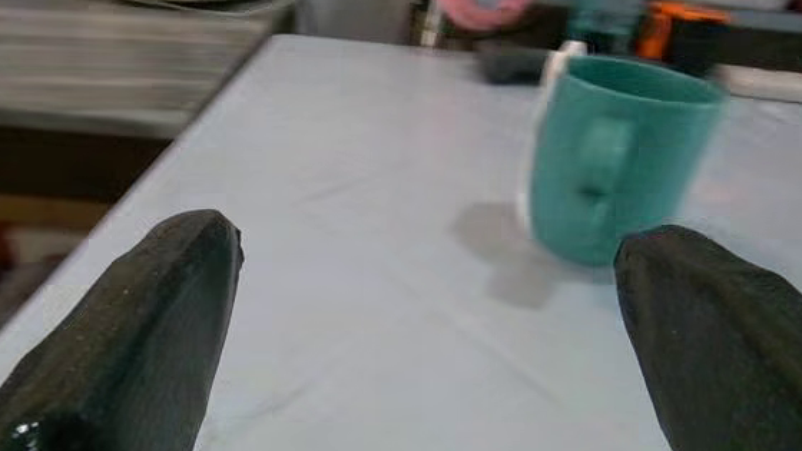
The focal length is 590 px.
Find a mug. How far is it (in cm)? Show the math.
Position in the image: (616, 158)
Edge pixels: (534, 140), (689, 185)
Span in the image = √((689 − 534)² + (185 − 140)²) = 161 px
Physical span ≈ 7.4 cm
Depth = focal length × physical span / span in the image = 590 × 7.4 / 161 = 27.1 cm
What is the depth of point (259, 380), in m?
0.208
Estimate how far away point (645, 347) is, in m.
0.092
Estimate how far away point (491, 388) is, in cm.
21.6
